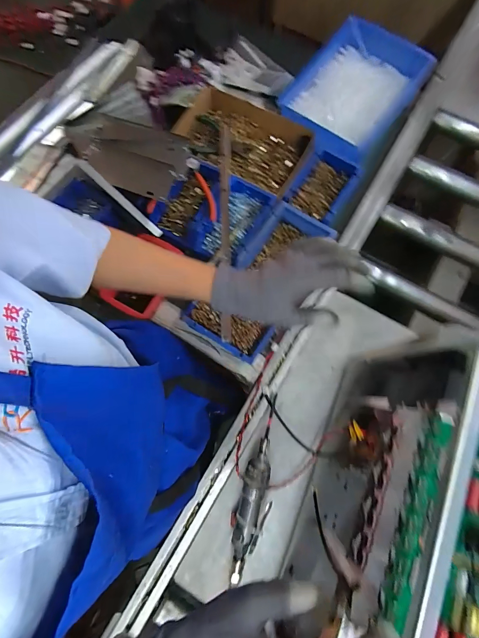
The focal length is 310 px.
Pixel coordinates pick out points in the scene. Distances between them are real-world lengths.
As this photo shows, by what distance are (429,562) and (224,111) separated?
2.647 feet

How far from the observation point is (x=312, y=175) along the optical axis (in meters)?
0.626

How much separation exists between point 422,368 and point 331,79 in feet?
2.156

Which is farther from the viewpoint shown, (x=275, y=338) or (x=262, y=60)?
(x=262, y=60)

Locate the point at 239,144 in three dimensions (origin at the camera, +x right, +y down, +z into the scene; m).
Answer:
(-0.001, -0.375, 0.667)

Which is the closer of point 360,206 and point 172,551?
point 172,551

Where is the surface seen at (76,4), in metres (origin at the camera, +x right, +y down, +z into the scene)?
(-0.451, -0.873, 0.862)

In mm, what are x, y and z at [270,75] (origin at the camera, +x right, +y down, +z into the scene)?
(75, -585, 745)

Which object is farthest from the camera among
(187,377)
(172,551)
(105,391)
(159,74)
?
(159,74)

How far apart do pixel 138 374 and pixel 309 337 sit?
40.1 cm

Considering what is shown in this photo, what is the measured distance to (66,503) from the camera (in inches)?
8.62

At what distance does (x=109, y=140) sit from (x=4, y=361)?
0.544 m

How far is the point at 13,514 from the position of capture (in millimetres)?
175

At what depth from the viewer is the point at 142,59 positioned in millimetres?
708

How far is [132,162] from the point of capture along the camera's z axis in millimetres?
571

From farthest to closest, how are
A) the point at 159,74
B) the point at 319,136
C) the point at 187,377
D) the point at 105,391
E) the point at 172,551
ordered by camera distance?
the point at 159,74 → the point at 319,136 → the point at 172,551 → the point at 187,377 → the point at 105,391

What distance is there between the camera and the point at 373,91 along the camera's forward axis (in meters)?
0.687

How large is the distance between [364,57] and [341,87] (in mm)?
76

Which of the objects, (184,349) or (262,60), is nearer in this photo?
(184,349)

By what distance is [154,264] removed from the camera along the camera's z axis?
0.369 metres

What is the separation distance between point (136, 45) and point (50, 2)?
0.388 m

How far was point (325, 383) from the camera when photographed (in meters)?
0.606

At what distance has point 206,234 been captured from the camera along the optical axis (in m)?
0.603
